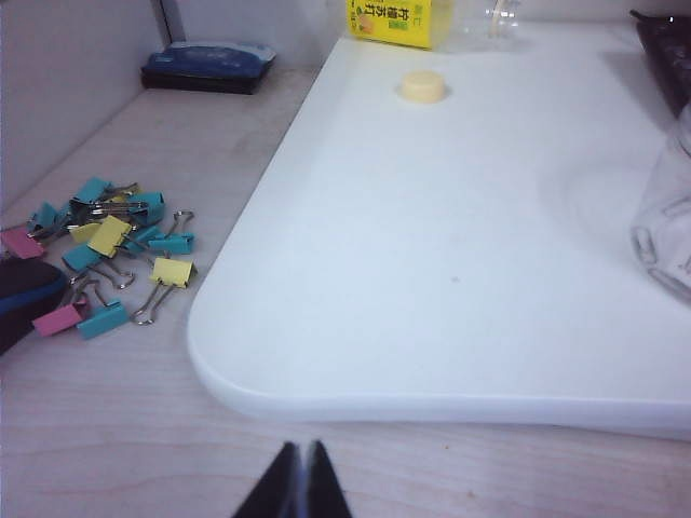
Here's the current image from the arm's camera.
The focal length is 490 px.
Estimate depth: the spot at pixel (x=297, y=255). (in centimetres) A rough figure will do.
25

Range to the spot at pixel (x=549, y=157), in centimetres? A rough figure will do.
31

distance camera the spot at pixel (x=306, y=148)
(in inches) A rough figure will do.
13

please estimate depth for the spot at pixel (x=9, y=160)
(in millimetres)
382

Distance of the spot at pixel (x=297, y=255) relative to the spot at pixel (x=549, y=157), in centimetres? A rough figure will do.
17

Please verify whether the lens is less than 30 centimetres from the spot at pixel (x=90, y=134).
no

